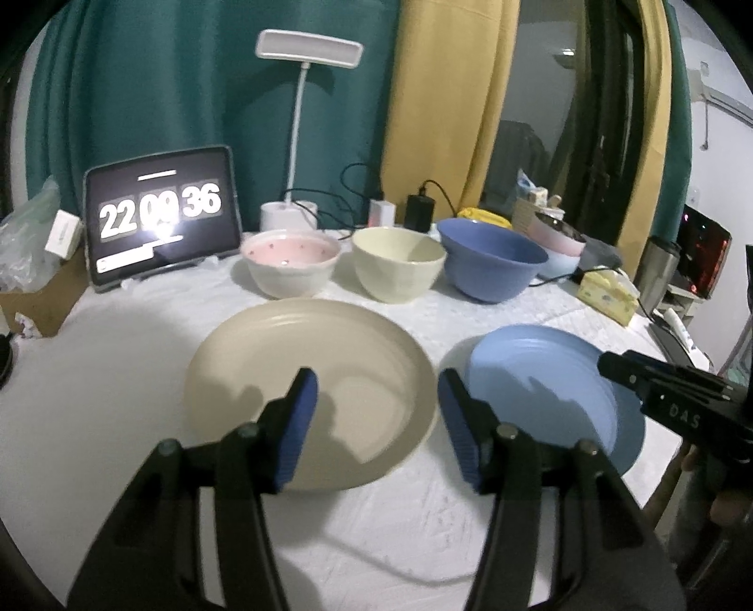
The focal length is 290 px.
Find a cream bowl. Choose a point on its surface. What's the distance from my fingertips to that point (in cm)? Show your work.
Where the fingertips would meet: pixel (374, 377), depth ≈ 13.1 cm
Cream bowl: pixel (398, 268), depth ≈ 30.4 cm
Forward = object depth − fingertip depth = 30.4 − 13.1 = 17.3 cm
Right of the fingertips ≈ 2.5 cm
Down from the fingertips ≈ -7.1 cm
Distance = √(forward² + right² + down²) = √(17.3² + 2.5² + (-7.1)²) = 18.9 cm
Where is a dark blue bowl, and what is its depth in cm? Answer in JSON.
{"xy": [492, 266], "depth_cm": 31.2}
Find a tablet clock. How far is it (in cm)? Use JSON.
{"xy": [163, 214], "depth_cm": 30.9}
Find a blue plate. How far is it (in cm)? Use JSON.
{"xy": [532, 372], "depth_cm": 25.2}
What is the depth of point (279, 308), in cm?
26.9
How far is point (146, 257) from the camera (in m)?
0.297
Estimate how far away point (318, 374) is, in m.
0.235
